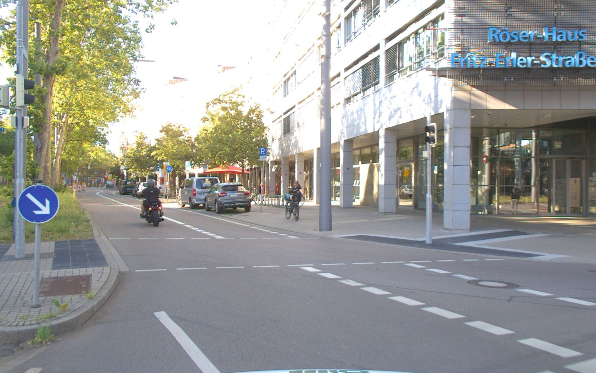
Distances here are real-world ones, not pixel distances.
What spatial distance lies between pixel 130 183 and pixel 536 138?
188 feet

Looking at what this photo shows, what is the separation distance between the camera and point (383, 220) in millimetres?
17421

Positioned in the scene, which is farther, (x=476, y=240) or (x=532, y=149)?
(x=532, y=149)

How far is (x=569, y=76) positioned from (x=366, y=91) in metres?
10.1

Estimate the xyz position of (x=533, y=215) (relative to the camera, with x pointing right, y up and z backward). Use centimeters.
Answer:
(859, -113, -1869)

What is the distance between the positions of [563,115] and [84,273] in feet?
70.0

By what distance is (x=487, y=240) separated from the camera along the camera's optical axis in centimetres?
1291

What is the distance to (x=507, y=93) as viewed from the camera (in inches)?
656

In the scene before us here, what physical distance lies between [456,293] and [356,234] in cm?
782

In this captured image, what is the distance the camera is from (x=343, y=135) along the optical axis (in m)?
28.4

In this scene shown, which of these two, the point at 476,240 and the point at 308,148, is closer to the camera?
the point at 476,240

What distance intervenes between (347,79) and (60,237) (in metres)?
19.7

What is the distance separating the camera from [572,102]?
671 inches

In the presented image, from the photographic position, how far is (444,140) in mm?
17244

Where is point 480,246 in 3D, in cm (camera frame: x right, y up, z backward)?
(421, -143, -1187)

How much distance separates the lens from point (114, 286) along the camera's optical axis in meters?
6.33

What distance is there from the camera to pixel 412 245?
38.1ft

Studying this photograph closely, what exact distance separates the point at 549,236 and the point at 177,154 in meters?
46.3

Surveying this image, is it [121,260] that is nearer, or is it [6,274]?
[6,274]

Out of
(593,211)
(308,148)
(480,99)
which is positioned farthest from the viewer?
(308,148)

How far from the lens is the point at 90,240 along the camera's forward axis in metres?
10.7

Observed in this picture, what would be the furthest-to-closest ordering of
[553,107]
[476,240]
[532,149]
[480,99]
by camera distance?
[532,149], [553,107], [480,99], [476,240]

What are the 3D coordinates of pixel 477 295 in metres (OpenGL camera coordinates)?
(2.16, -1.31, -6.19)
